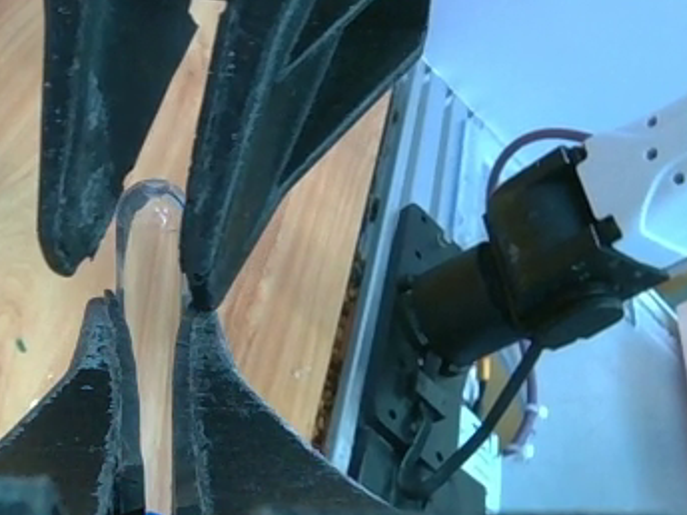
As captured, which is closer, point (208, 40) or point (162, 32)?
point (162, 32)

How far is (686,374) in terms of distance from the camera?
90.1 centimetres

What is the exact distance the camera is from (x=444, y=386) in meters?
0.55

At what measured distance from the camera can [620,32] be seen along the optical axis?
765 mm

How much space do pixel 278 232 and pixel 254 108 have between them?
381 millimetres

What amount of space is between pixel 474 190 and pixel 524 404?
0.651 ft

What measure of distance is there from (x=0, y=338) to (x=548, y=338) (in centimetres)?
30.3

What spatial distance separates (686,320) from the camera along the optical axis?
0.94m

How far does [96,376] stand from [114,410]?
12 millimetres

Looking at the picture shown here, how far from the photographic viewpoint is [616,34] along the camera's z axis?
0.77 meters

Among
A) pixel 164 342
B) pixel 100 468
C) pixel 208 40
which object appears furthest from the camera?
pixel 208 40

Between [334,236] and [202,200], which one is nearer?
[202,200]

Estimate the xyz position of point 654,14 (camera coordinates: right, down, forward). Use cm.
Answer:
(24.5, -19.8, 75.1)

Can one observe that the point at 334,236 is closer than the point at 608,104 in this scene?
Yes

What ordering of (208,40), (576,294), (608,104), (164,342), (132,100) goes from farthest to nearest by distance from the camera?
(608,104) → (208,40) → (576,294) → (132,100) → (164,342)

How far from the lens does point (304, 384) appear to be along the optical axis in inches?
18.29

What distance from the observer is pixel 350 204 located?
585 mm

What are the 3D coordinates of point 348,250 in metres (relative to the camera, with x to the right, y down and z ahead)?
(0.000, -0.005, 0.558)

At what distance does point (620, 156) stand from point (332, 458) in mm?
209

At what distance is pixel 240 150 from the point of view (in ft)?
0.42

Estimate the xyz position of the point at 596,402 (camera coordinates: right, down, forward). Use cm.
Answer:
(18.9, 11.1, 72.4)

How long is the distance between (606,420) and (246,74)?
653 mm

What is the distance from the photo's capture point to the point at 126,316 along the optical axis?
0.13 meters
